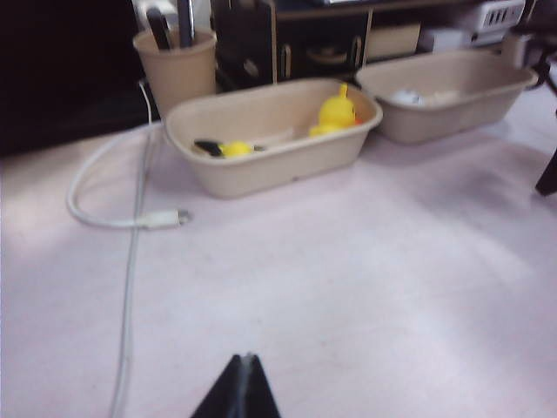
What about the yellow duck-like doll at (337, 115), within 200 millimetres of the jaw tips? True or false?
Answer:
False
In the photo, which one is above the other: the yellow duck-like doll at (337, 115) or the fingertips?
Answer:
The yellow duck-like doll at (337, 115) appears above the fingertips in the photo.
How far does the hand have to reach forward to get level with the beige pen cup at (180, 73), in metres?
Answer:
Something like 0.301 metres.
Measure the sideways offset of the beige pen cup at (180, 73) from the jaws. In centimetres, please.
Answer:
For the beige pen cup at (180, 73): 8.7 centimetres to the left.
